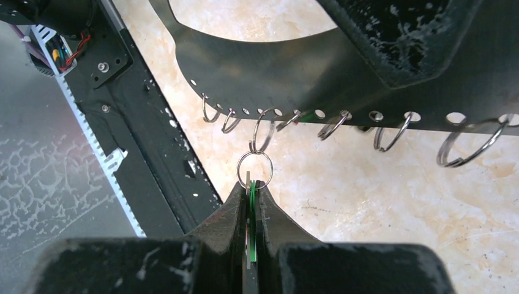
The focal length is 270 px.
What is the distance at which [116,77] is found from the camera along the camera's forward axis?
0.353 m

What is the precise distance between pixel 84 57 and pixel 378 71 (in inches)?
16.22

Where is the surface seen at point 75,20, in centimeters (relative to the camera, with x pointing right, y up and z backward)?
(-23.2, 16.2, -33.0)

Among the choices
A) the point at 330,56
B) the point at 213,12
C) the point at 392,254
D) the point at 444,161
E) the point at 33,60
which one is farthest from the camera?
the point at 33,60

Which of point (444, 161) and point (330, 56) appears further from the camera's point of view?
point (444, 161)

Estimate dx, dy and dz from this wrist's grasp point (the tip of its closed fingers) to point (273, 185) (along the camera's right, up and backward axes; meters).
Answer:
(0.020, -0.022, -0.164)

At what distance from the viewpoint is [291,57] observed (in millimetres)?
83

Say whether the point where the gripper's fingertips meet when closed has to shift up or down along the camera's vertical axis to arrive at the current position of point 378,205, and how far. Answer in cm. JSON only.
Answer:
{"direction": "down", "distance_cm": 4.2}

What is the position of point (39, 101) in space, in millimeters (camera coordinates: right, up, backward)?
(-321, 69, -382)

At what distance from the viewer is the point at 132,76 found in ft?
1.145

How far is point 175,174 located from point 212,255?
0.322 m

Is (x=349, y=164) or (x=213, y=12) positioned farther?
(x=213, y=12)

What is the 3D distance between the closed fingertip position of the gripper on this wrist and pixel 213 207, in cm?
19.5

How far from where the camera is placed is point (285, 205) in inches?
12.24

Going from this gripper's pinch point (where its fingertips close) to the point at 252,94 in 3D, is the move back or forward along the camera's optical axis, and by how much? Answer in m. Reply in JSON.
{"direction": "back", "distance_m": 0.040}

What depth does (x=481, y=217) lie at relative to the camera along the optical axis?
0.265m

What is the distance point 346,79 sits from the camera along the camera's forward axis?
0.077 metres

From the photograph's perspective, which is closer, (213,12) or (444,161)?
(444,161)

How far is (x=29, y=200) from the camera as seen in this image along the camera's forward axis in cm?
39.1

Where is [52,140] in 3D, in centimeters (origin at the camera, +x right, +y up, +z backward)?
(-30.0, 1.1, -37.9)

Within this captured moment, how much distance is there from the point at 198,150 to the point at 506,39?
1.018ft

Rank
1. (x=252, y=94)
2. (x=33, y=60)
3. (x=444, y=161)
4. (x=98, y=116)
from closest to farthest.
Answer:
1. (x=252, y=94)
2. (x=444, y=161)
3. (x=98, y=116)
4. (x=33, y=60)

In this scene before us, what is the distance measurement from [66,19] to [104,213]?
252 millimetres

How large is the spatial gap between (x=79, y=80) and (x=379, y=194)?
0.416m

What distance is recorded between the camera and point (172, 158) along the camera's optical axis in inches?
13.38

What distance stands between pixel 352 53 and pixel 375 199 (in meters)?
0.254

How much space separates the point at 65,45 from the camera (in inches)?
14.60
